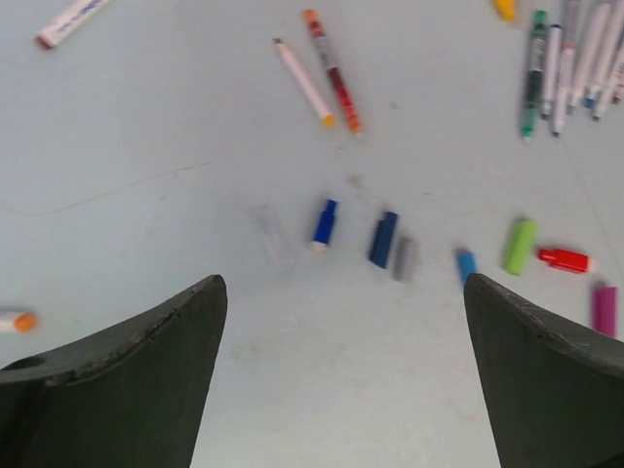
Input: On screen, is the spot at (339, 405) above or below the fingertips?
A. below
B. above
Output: A
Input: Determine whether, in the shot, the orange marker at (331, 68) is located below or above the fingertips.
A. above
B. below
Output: A
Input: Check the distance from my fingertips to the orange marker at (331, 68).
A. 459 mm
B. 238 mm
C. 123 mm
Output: B
